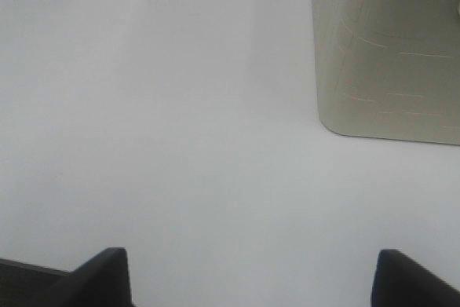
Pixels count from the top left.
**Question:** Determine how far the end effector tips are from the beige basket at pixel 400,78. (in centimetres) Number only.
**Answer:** 32.3

